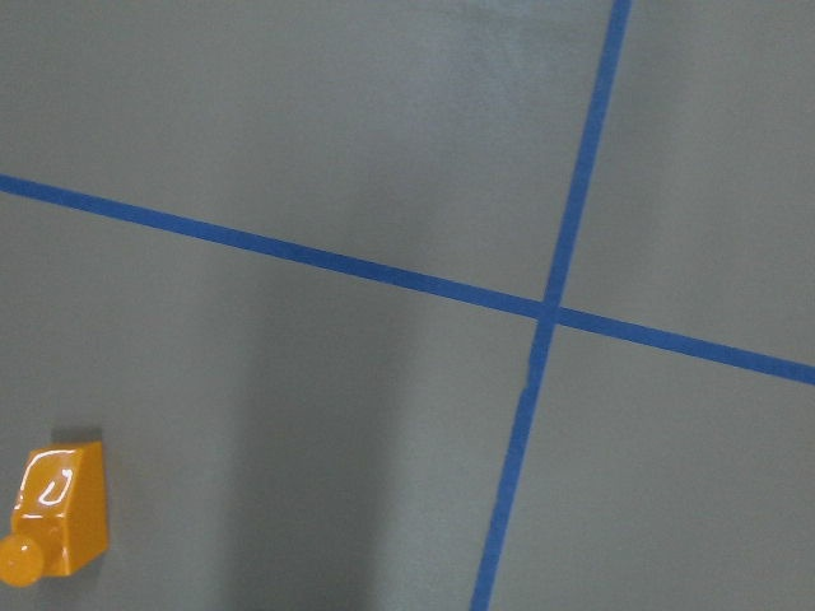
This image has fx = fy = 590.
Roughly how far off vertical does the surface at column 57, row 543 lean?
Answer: 67 deg.
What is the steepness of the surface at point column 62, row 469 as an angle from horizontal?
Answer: 31 deg.
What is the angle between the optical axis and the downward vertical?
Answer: 3 deg.
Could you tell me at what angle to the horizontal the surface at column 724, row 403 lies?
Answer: 0 deg.
